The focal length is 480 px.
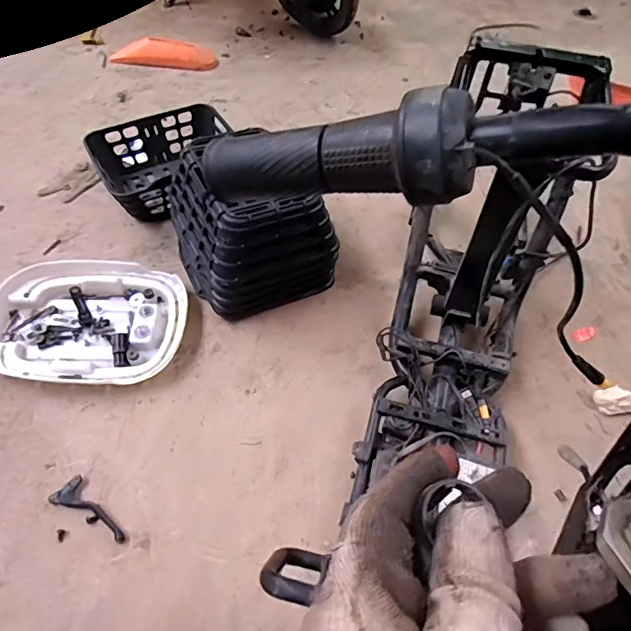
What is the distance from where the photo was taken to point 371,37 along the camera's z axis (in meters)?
1.82

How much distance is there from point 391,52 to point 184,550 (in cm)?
173.1

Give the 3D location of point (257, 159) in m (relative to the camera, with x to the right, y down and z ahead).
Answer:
(-0.030, -0.082, 0.249)

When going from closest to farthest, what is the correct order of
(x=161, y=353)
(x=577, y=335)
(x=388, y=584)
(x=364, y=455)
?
(x=388, y=584)
(x=364, y=455)
(x=161, y=353)
(x=577, y=335)

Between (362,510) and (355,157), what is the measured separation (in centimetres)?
15.5

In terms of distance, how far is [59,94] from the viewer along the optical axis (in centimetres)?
148.8

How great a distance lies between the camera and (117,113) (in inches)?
56.17

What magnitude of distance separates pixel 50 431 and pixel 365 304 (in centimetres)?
63.3

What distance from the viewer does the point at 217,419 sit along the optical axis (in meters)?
0.84

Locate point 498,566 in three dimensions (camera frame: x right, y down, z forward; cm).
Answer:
(5.7, 7.8, 14.7)

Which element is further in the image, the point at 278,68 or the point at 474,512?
the point at 278,68

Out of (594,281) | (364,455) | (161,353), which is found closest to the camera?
(364,455)

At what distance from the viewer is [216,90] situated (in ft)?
5.04

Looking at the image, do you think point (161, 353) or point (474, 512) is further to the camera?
point (161, 353)

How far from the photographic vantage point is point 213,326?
3.142ft

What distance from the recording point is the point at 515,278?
895 millimetres

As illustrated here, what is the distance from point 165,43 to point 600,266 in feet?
4.92

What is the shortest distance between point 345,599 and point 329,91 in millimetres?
1636

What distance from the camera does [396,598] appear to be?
14.6cm

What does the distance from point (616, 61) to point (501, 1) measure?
566 mm

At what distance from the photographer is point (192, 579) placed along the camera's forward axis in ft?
2.25

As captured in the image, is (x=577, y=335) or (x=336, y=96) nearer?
(x=577, y=335)

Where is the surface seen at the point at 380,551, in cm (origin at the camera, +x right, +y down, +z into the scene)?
(2.1, 7.7, 15.5)
